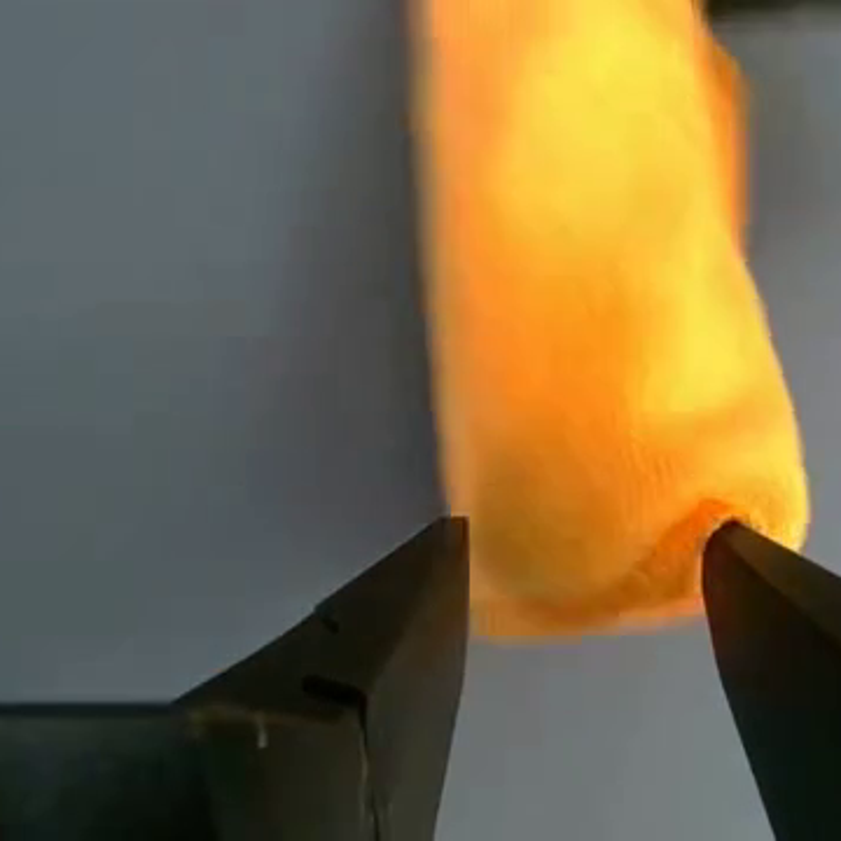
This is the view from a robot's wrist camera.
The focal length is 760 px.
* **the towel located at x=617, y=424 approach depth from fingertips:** 2 centimeters.
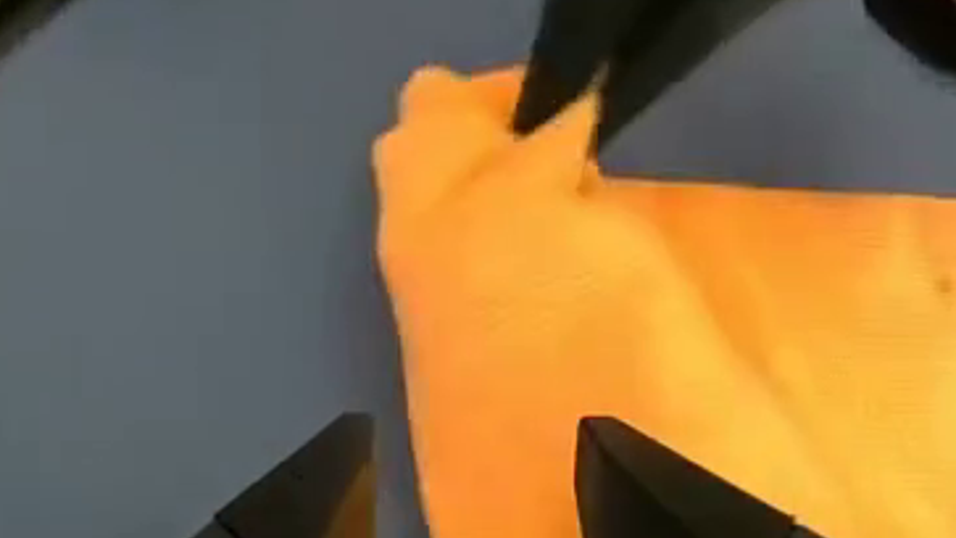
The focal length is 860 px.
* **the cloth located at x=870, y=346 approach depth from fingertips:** 9 centimeters.
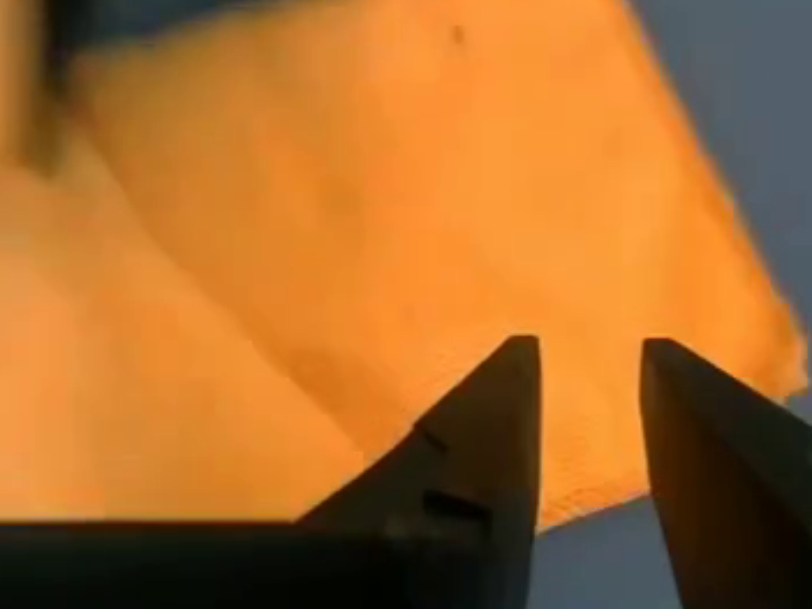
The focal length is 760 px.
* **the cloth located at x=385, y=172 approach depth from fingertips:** 9 centimeters.
